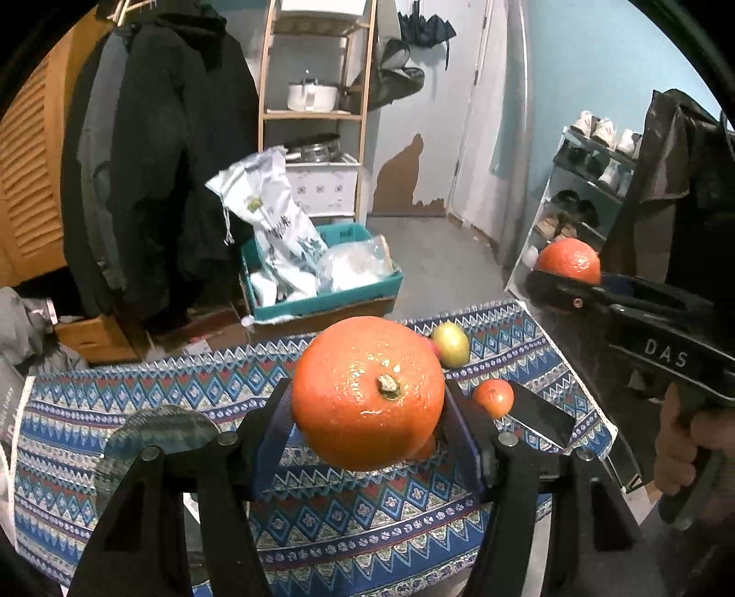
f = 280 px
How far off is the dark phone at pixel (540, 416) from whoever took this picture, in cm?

Around 38.9 cm.

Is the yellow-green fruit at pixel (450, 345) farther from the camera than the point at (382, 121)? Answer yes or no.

No.

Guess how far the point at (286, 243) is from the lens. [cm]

57.5 cm, roughly.

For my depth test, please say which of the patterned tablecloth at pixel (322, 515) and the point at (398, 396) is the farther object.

Farther: the patterned tablecloth at pixel (322, 515)

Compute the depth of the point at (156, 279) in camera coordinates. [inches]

Estimated at 19.4 in.

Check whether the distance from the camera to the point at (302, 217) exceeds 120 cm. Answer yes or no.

No.

